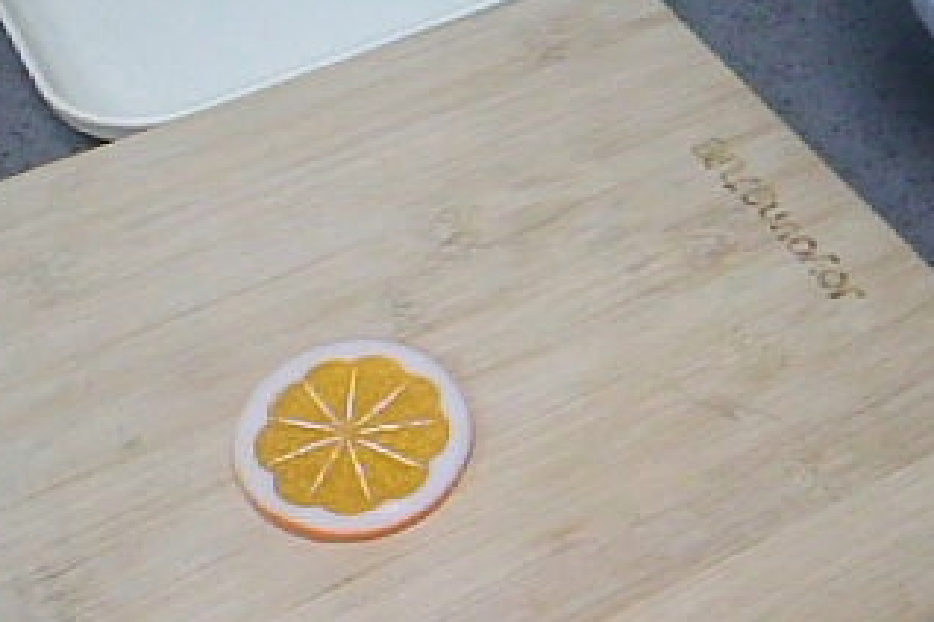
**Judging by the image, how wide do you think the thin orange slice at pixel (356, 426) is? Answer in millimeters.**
56 mm

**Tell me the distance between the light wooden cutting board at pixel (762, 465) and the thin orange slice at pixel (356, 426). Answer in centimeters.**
9.8 cm

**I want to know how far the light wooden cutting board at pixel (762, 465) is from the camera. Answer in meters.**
0.343 m

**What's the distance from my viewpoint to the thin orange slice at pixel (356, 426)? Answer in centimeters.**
34.8 cm

